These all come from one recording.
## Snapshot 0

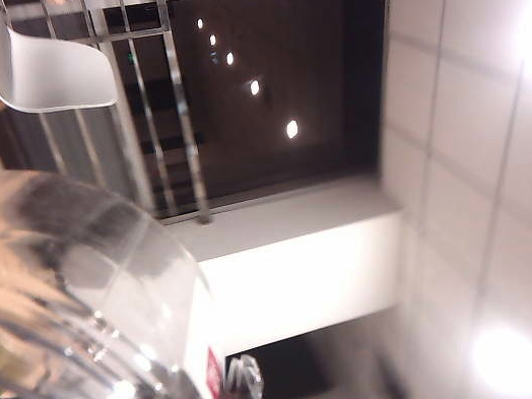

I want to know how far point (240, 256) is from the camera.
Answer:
10.3 feet
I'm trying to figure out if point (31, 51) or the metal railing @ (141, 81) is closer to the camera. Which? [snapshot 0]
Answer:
point (31, 51)
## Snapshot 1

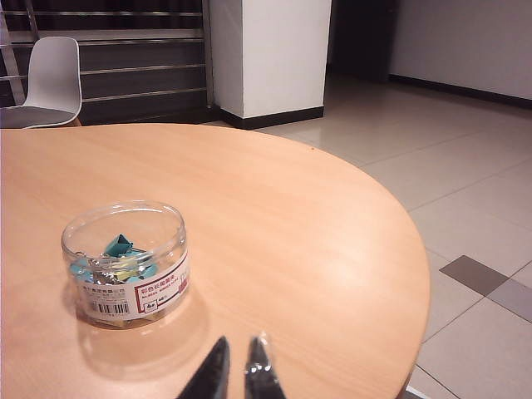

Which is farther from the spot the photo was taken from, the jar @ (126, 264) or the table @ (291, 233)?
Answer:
the table
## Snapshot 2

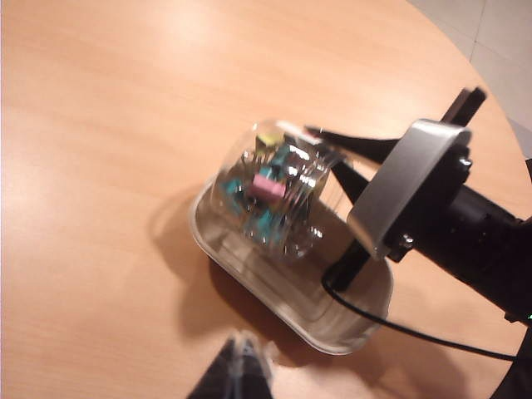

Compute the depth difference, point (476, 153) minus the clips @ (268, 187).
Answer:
0.9 feet
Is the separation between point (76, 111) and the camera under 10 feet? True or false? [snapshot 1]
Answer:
true
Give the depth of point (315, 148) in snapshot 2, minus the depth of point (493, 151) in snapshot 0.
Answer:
-6.2 feet
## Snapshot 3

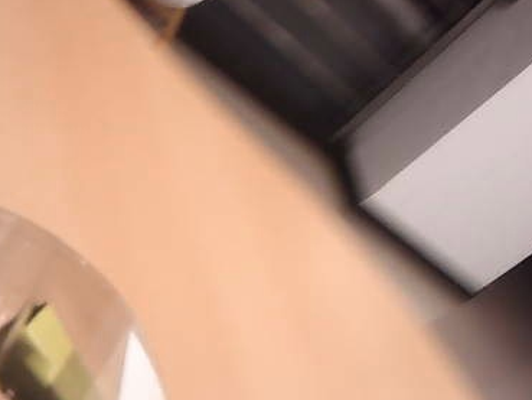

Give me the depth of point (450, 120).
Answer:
10.2 feet
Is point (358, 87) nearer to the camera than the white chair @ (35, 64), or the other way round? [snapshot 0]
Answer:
the white chair @ (35, 64)
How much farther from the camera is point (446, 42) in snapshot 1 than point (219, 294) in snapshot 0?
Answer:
5.9 feet
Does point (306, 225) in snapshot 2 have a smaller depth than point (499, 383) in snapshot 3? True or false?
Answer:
true
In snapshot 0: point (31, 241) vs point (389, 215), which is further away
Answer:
point (389, 215)
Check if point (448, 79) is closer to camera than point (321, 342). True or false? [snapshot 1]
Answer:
false
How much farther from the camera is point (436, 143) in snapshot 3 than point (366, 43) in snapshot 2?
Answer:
8.3 feet
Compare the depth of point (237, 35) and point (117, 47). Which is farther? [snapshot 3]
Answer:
point (237, 35)
